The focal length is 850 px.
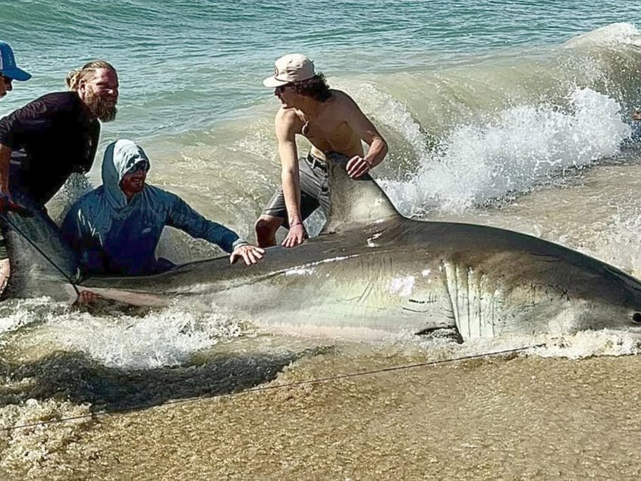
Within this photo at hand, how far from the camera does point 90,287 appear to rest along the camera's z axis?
187 inches

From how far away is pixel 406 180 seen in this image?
8744 mm

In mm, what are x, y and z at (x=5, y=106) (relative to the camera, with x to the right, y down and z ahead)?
(-3946, -1678, 10756)

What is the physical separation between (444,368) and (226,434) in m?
1.12

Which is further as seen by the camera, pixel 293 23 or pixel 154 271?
pixel 293 23

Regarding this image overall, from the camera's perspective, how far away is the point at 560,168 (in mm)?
9270

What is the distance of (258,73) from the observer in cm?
1371

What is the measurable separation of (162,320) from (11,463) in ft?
5.11

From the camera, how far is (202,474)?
10.3ft

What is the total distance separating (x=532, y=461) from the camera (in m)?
3.06

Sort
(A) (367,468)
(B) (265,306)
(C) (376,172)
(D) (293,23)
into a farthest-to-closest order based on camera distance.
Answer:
(D) (293,23)
(C) (376,172)
(B) (265,306)
(A) (367,468)

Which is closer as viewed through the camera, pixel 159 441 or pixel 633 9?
pixel 159 441

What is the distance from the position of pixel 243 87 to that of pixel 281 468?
9703 mm

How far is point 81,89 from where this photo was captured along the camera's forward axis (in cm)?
497

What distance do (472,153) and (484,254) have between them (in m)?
5.09

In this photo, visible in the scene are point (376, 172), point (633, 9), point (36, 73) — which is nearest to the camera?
point (376, 172)

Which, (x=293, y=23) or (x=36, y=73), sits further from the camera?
(x=293, y=23)

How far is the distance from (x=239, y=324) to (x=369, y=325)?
0.73 m

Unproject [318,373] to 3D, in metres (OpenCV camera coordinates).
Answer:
(-0.01, 0.63, 4.01)

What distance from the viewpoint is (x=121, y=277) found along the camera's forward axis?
4.87 metres

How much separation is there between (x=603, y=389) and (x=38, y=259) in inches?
116

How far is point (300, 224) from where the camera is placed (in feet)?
16.7

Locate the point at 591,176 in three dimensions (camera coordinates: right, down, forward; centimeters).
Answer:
(281, -67, 881)
